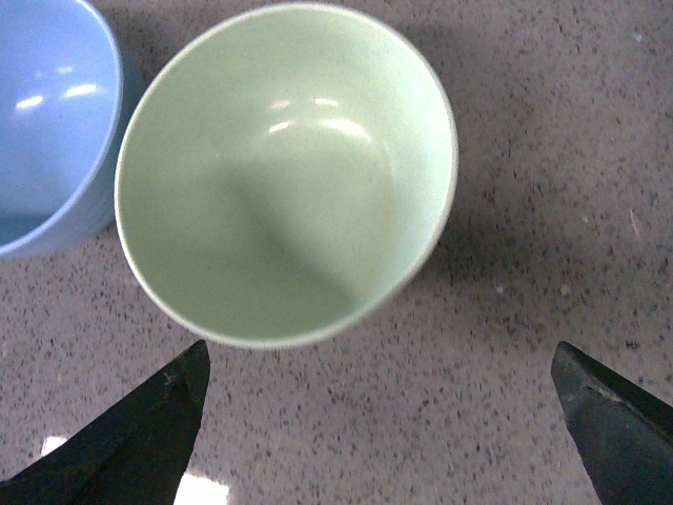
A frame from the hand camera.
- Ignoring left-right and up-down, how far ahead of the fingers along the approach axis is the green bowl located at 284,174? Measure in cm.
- Looks like 13.0 cm.
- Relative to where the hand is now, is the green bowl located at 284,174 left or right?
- Pretty sure it's left.
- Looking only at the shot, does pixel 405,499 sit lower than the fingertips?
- Yes.
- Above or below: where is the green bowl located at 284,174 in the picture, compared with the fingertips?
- The green bowl located at 284,174 appears above the fingertips in the picture.
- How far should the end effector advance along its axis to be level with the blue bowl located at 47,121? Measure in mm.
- The blue bowl located at 47,121 is 175 mm ahead.
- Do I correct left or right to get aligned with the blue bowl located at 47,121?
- The blue bowl located at 47,121? left.
